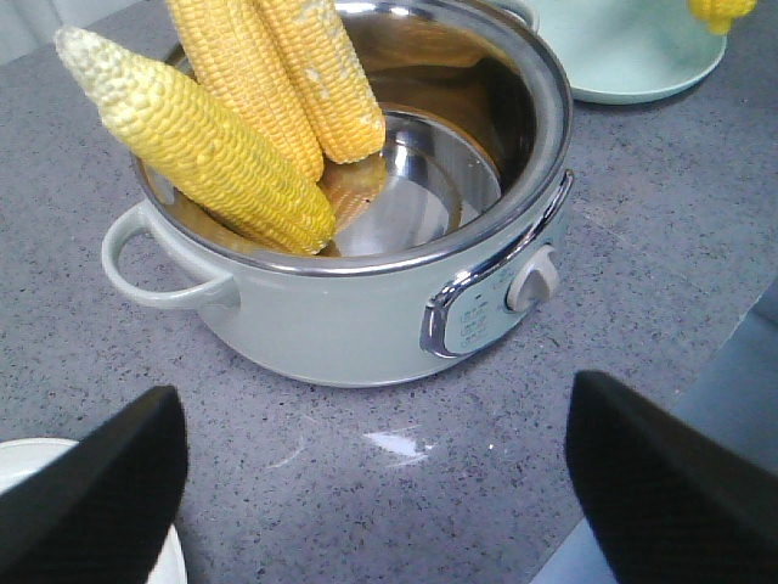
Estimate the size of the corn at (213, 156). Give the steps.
Actual size ~ 17.1 cm
Edge pixels: (58, 30), (323, 245)
Apparent size = sqrt((323 - 58)**2 + (245 - 30)**2) = 341 px
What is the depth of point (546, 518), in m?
0.327
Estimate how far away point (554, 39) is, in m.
0.556
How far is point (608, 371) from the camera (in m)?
0.374
